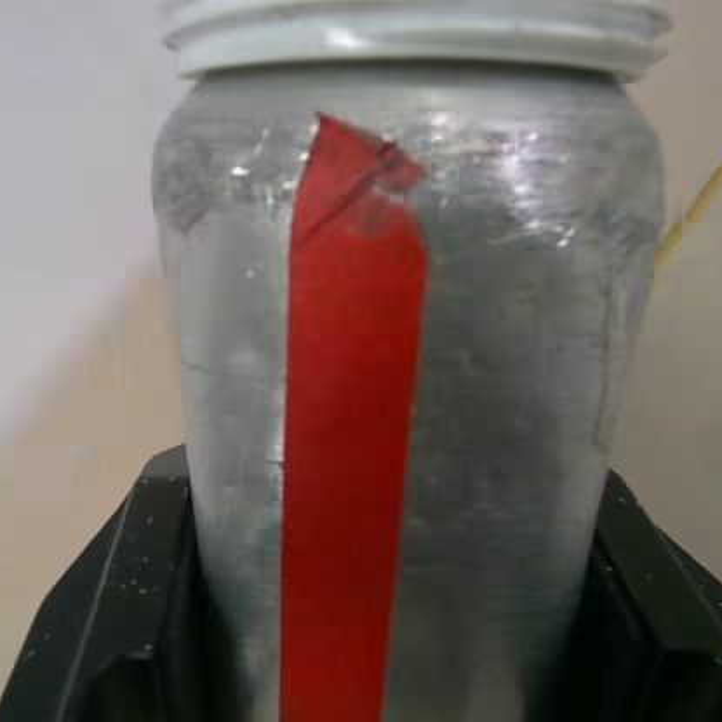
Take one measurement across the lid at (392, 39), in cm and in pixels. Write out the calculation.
Actual span: about 4.2 cm
Edge pixels: (166, 39), (656, 39)
Span in pixels = 656 - 166 = 490 px
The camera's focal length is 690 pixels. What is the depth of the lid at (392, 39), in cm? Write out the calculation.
Distance = focal length * actual span / span in pixels = 690 * 4.2 / 490 = 5.9 cm
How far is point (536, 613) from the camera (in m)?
0.064
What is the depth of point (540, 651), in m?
0.066
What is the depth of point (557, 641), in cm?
6.6
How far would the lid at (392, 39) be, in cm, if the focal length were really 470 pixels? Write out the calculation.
Distance = focal length * actual span / span in pixels = 470 * 4.2 / 490 = 4.0 cm
